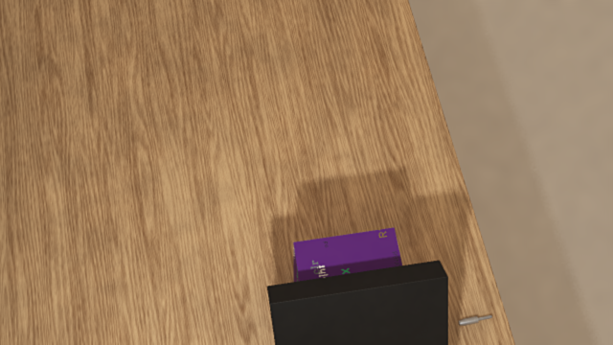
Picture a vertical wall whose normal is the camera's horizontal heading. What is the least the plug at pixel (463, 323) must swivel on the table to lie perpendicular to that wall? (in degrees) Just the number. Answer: 77
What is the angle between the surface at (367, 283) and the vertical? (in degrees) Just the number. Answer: 51
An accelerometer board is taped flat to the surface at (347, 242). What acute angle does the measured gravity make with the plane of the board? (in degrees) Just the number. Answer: 90
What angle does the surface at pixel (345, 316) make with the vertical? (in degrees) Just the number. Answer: 40
